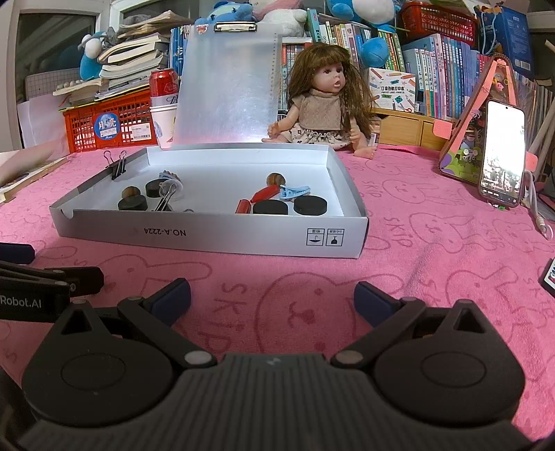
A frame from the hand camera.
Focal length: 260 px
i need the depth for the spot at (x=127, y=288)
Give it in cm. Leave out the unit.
15.6
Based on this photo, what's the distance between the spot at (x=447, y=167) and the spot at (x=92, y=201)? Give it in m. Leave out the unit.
0.546
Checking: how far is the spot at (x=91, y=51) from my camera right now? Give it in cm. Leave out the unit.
47.0
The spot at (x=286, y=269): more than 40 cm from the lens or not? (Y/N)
N
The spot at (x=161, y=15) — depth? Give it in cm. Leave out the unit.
42.0
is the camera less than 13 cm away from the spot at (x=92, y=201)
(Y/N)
N
